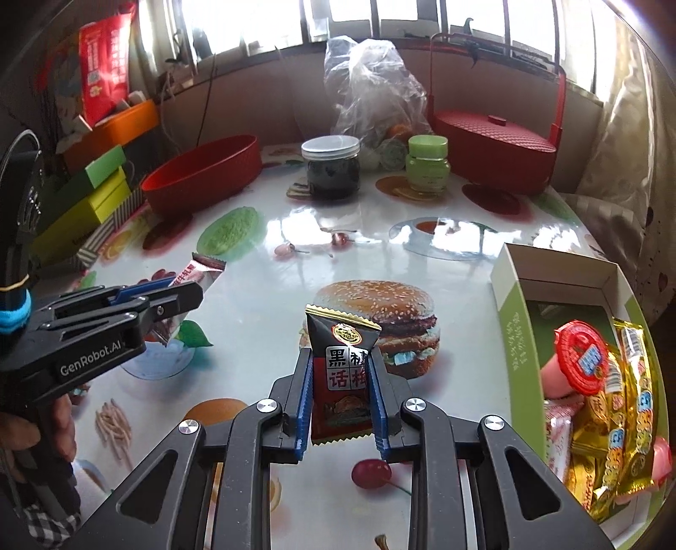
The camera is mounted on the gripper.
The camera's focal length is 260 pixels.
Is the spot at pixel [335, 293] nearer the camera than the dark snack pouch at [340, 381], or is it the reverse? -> dark snack pouch at [340, 381]
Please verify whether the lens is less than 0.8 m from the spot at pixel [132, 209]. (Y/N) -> Y
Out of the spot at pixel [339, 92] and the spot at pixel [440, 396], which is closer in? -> spot at pixel [440, 396]
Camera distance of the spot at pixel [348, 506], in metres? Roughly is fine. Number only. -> 0.10
